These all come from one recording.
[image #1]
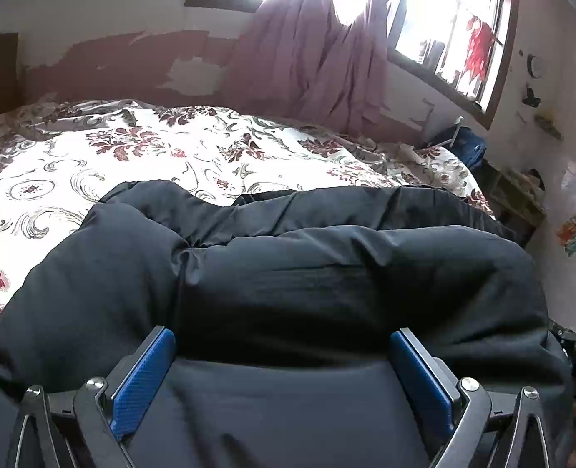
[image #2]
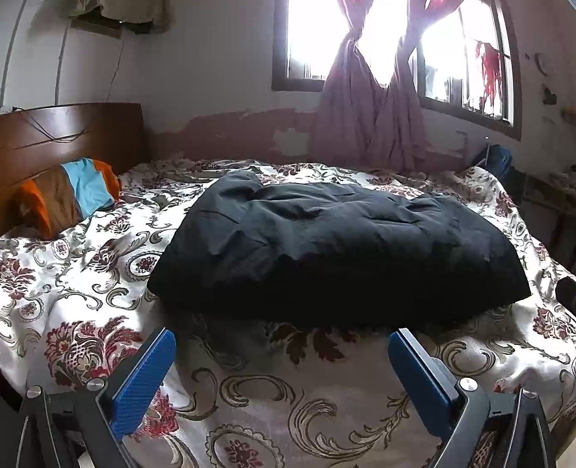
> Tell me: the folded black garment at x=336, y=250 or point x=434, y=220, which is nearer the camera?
the folded black garment at x=336, y=250
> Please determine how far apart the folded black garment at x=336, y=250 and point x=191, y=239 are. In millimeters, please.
173 mm
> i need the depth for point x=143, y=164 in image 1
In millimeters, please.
306 mm
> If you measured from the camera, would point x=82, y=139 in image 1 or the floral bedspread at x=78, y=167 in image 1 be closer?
the floral bedspread at x=78, y=167 in image 1
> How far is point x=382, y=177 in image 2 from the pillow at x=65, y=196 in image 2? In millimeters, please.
1380 mm
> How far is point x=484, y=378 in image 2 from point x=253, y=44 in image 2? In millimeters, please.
1792 mm
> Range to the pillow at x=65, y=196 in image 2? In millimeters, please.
644 mm
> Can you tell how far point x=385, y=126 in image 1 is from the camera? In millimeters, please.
1134 mm
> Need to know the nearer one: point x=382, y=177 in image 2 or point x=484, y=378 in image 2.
point x=484, y=378 in image 2
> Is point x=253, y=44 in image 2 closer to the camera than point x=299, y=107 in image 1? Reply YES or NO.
NO
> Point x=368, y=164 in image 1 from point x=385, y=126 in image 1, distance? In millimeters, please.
514 mm
